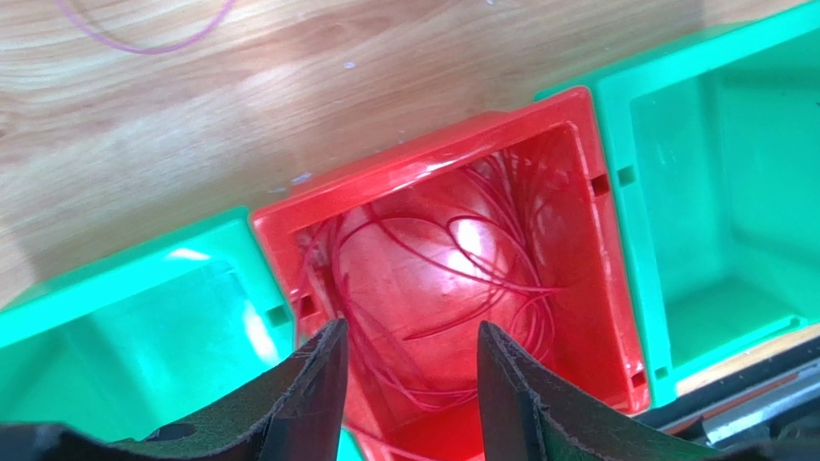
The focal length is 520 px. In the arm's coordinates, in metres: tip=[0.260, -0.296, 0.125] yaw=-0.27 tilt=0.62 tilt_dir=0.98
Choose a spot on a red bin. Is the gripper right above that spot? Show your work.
Red bin: at (606, 277)
Where the gripper would land: (363, 244)
Error right in the picture ≈ 0.084 m
Error up in the picture ≈ 0.001 m
Picture right, in the arm's axes = (cos(yaw), sin(yaw)) = (cos(-0.27), sin(-0.27)) = (0.964, -0.267)
Picture up, in the arm's axes = (-sin(yaw), cos(yaw)) = (0.267, 0.964)
Move = error right * picture right + error up * picture up = 0.084 * (0.964, -0.267) + 0.001 * (0.267, 0.964) = (0.081, -0.021) m
Target = tip + move = (0.260, -0.296) + (0.081, -0.021) = (0.341, -0.317) m
Length of the move = sqrt(0.081^2 + (-0.021)^2) = 0.084 m
Lined up (within 0.02 m)? 0.084 >= 0.02, so no
